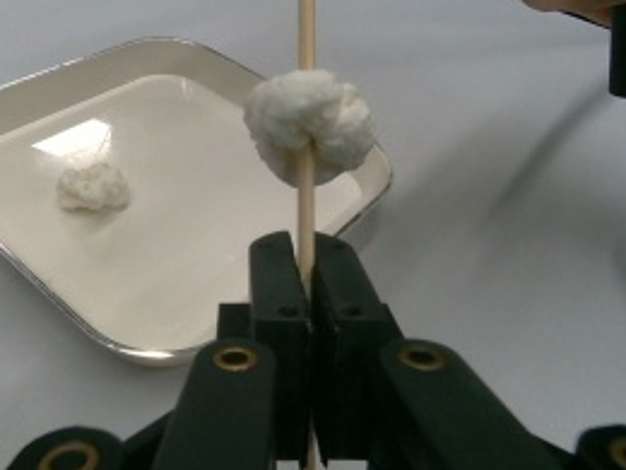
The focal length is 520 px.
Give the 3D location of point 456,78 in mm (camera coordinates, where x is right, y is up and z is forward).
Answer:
(88, 98, 344)

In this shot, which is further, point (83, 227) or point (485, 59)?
point (485, 59)

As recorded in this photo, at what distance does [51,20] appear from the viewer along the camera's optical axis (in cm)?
28.9

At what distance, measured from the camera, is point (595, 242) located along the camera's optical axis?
25.3 centimetres

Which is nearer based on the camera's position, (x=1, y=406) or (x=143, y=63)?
(x=1, y=406)

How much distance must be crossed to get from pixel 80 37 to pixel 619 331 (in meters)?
0.298

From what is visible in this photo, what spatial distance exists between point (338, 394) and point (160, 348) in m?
0.099

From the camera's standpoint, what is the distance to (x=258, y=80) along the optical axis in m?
0.255

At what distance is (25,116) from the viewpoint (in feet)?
0.707

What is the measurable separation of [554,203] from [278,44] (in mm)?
182

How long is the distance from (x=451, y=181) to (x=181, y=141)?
0.425 ft

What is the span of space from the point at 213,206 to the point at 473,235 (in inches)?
4.45

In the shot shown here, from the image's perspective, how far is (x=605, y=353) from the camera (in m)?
0.206

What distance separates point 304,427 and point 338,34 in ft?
1.051

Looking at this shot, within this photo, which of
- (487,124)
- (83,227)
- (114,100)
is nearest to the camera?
(83,227)

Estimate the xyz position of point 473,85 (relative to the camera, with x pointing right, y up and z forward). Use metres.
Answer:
(0.097, 0.092, 0.342)

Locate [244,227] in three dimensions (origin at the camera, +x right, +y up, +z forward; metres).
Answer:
(-0.028, 0.003, 0.205)

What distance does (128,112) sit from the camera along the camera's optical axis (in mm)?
241

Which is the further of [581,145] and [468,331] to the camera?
[581,145]

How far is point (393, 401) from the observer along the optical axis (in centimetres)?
6.5

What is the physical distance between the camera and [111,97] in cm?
24.6

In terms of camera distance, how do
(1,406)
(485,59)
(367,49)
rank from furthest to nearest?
1. (485,59)
2. (367,49)
3. (1,406)

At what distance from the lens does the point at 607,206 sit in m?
0.276
